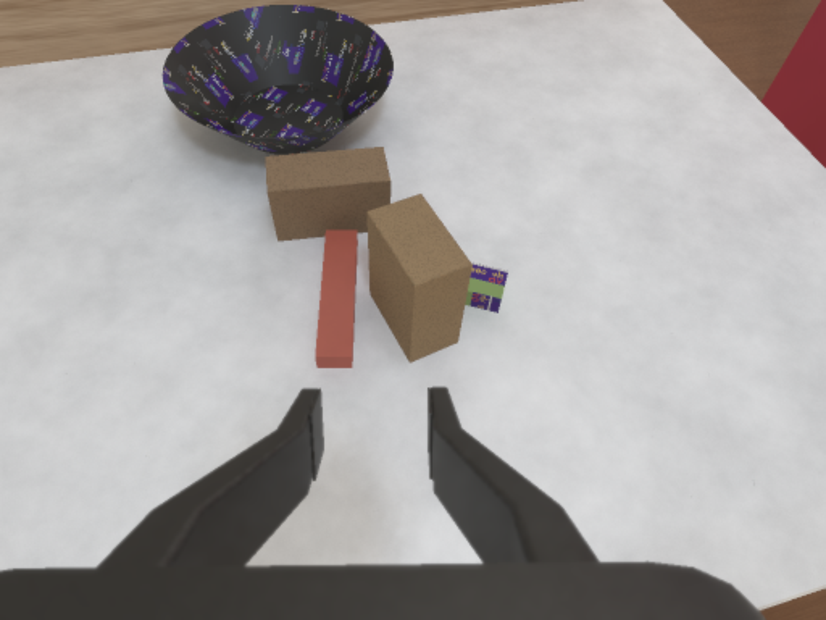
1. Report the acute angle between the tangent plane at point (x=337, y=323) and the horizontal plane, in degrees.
0
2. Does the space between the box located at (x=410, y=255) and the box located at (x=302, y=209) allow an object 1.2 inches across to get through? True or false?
True
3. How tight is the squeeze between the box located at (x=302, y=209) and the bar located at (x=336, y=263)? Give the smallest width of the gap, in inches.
0.3
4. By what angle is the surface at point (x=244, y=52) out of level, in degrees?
49
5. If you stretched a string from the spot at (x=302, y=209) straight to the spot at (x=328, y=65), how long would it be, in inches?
10.2
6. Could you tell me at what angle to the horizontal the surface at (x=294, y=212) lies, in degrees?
90
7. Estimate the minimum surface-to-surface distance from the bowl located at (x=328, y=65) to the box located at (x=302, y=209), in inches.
0.8
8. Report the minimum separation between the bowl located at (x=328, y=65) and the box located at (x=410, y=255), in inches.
6.0
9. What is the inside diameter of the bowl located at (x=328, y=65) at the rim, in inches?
9.6
